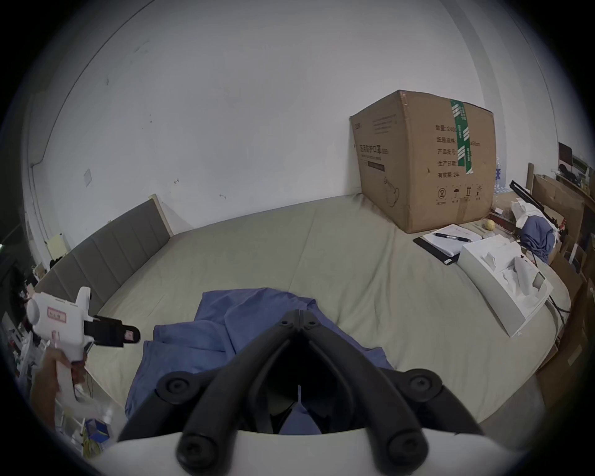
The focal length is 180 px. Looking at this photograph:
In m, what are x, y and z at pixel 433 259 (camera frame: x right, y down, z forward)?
(0.398, 0.063, 0.414)

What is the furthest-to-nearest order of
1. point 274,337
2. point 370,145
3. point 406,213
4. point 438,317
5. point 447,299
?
1. point 370,145
2. point 406,213
3. point 447,299
4. point 438,317
5. point 274,337

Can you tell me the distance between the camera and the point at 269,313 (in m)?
0.384

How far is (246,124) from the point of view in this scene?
911mm

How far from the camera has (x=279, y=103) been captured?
33.52 inches

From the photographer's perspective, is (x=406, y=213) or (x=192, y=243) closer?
(x=406, y=213)

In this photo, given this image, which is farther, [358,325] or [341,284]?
[341,284]

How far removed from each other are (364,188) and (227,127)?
3.102 feet

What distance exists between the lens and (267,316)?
1.238ft

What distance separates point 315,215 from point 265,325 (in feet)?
2.048

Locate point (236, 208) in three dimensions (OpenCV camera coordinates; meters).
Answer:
(-0.422, -0.206, 1.169)

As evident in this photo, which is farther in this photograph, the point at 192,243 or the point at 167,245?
the point at 167,245

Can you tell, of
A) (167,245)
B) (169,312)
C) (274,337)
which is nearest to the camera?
(274,337)

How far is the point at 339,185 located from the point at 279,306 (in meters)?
0.913

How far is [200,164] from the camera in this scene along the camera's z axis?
1019 millimetres

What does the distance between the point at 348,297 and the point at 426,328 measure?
19.3cm

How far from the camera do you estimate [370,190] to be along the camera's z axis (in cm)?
90.3

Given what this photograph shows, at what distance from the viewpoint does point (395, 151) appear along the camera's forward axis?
519mm

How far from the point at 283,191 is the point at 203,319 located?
90.2 centimetres

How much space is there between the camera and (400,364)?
221mm

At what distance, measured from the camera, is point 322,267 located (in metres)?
0.511

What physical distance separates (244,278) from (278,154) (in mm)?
798

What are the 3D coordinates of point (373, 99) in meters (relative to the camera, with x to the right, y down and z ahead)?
(0.475, -0.863, 0.808)
